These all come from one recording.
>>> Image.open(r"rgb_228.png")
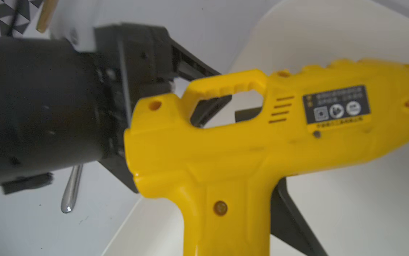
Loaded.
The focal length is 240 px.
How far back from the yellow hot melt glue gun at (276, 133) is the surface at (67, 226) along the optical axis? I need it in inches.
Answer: I'd say 7.8 inches.
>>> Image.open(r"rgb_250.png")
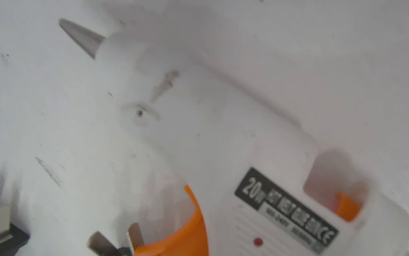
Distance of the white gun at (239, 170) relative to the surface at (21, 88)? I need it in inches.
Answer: Looks like 3.8 inches.
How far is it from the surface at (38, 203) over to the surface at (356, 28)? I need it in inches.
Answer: roughly 5.4 inches
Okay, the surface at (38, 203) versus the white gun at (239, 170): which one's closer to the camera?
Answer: I'd say the white gun at (239, 170).
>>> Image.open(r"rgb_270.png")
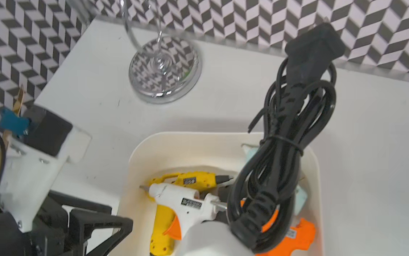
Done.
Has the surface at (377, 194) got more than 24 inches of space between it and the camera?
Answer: no
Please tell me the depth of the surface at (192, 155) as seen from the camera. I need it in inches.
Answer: Somewhere near 15.6 inches.
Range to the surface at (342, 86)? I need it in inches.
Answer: Somewhere near 17.9 inches.
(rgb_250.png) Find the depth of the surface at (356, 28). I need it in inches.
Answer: Estimated at 3.0 inches.
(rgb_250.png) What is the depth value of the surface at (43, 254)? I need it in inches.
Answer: The depth is 4.2 inches.
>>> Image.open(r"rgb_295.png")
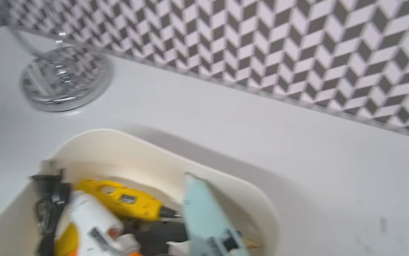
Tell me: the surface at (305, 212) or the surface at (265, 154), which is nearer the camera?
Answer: The surface at (305, 212) sits closer.
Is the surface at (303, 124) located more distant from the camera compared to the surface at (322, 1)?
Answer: yes
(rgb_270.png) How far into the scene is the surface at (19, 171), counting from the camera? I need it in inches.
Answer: About 7.0 inches.
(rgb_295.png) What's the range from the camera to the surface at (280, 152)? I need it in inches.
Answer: That's 14.8 inches.
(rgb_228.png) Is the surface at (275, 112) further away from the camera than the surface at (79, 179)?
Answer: no
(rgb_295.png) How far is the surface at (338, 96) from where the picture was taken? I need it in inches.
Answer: Approximately 16.3 inches.
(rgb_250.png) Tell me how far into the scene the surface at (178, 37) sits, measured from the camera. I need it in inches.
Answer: Roughly 3.5 inches from the viewpoint.
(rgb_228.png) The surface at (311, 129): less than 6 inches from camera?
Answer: yes
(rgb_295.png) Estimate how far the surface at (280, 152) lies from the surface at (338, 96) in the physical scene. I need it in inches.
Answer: I get 5.4 inches.
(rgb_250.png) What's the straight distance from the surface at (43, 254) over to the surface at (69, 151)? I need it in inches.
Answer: Looks like 2.0 inches.
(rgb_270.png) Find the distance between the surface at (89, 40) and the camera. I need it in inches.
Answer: Roughly 23.6 inches.
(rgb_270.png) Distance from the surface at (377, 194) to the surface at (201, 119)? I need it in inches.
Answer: Straight line: 11.5 inches.
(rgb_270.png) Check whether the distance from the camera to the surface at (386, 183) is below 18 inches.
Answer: yes
